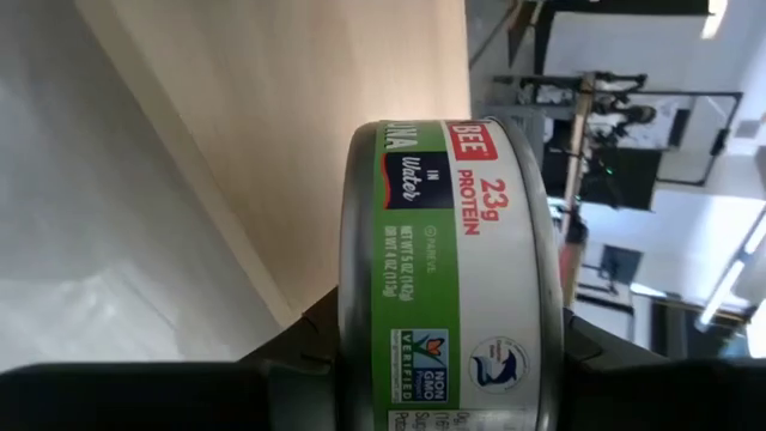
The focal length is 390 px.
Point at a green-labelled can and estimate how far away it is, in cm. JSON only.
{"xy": [449, 265], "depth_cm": 6.2}
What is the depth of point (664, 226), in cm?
341.3
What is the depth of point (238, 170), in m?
0.102
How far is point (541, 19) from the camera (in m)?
3.326
